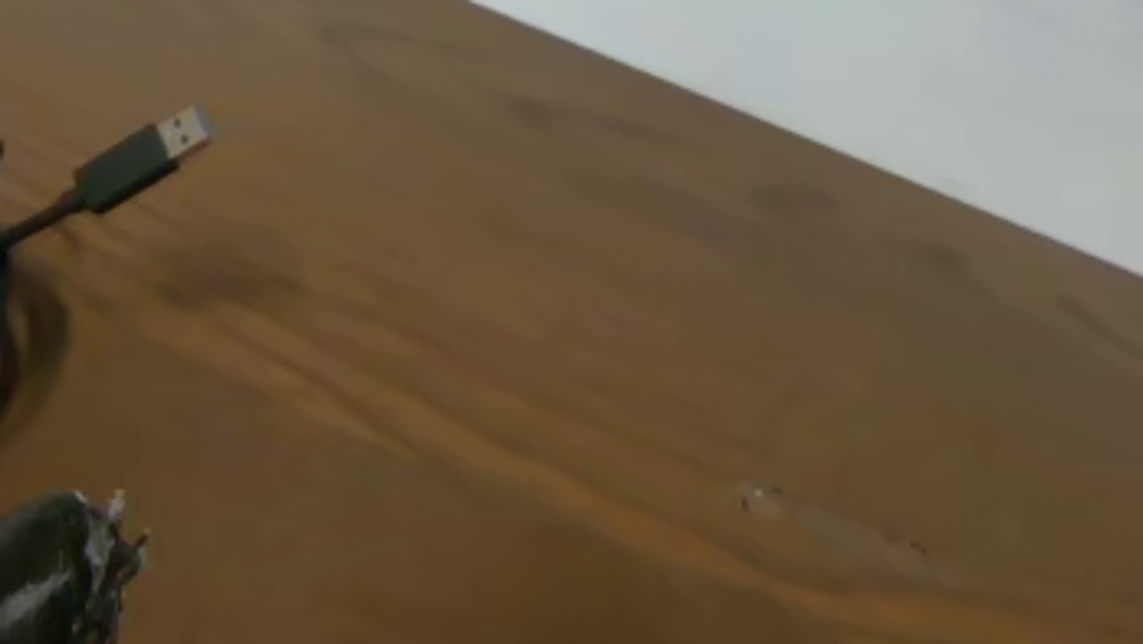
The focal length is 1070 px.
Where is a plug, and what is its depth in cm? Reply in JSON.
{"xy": [152, 146], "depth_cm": 29.0}
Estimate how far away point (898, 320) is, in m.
0.482
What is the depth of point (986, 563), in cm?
36.7
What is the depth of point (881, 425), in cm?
41.5
